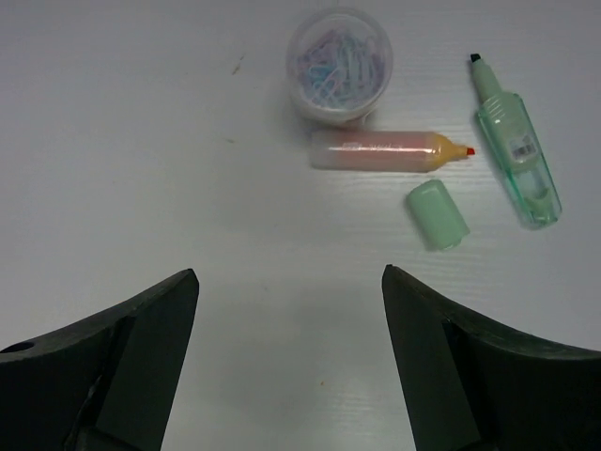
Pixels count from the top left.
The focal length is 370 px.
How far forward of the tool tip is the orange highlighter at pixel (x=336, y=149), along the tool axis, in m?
Close to 0.117 meters.
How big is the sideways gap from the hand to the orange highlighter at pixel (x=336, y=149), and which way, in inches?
1.1 inches right to line up with the orange highlighter at pixel (x=336, y=149).
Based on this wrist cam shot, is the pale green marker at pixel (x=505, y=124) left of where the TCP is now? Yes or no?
no
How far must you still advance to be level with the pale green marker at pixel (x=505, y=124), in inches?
4.4 inches from the fingertips.
